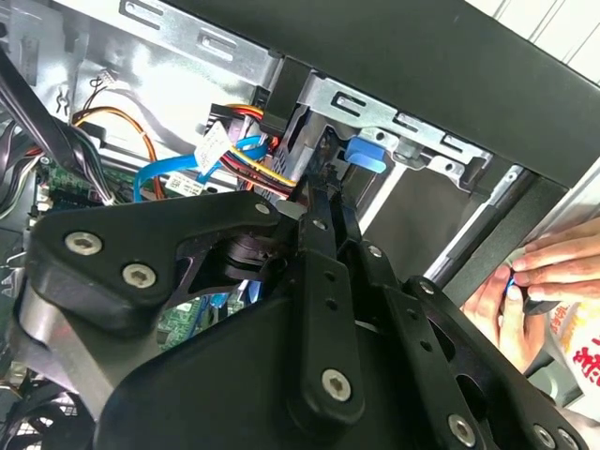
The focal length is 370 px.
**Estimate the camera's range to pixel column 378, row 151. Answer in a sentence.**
The estimated depth of pixel column 378, row 151 from the camera is 14.9 cm.

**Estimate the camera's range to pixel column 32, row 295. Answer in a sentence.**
The estimated depth of pixel column 32, row 295 from the camera is 6.8 cm.

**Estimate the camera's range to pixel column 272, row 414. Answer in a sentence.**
The estimated depth of pixel column 272, row 414 from the camera is 6.1 cm.

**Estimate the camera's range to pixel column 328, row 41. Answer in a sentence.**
The estimated depth of pixel column 328, row 41 from the camera is 11.2 cm.

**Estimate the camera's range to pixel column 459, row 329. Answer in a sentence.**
The estimated depth of pixel column 459, row 329 from the camera is 10.3 cm.

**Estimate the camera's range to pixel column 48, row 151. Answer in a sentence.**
The estimated depth of pixel column 48, row 151 from the camera is 17.0 cm.

